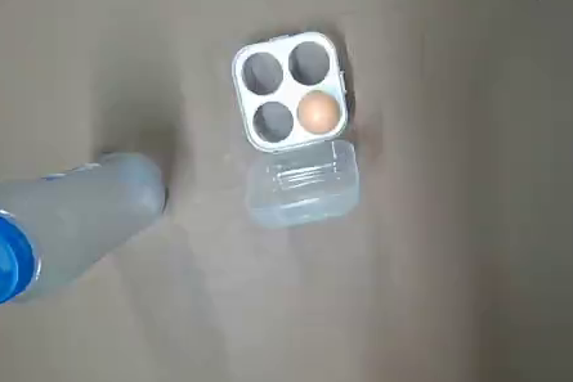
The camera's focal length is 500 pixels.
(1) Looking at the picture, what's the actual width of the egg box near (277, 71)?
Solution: That'd be about 4.2 inches.
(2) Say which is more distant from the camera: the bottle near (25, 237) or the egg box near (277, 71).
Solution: That would be the egg box.
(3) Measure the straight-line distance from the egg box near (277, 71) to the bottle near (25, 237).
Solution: Around 11.1 inches.
